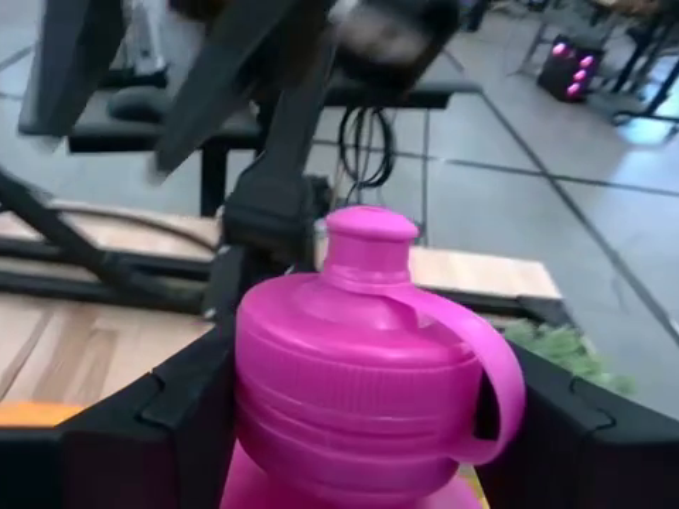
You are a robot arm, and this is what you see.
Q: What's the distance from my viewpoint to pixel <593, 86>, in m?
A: About 4.476 metres.
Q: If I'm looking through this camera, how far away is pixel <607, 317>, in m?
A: About 2.095 metres.
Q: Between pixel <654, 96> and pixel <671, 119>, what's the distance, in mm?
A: About 281 millimetres.
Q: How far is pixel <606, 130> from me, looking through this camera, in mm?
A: About 4034 millimetres.
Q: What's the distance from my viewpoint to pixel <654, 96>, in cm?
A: About 432.2 centimetres.
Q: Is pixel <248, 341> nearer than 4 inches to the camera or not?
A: Yes.
